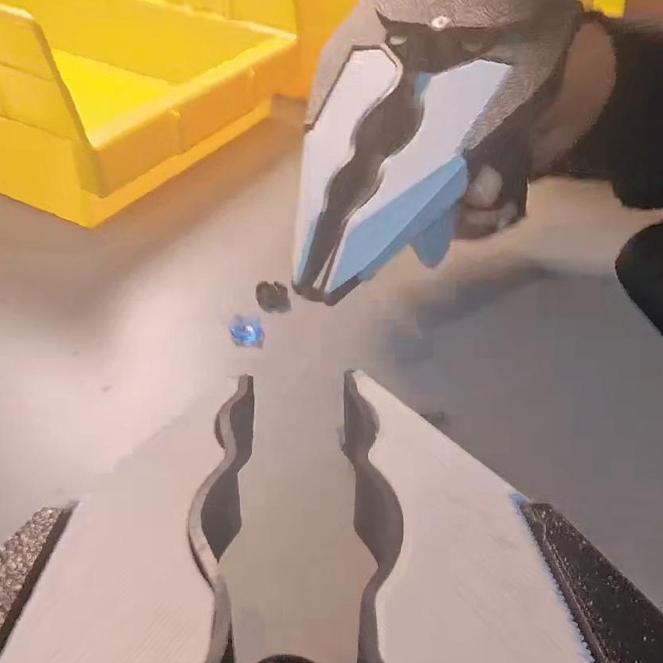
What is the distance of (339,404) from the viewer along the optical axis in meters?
0.273

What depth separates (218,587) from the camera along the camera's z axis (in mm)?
77

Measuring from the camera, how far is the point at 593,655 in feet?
0.226

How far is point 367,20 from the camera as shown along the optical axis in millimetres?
282

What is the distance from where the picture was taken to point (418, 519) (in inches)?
3.57

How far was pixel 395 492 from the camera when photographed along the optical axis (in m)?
0.097

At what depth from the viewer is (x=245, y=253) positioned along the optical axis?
0.355 m
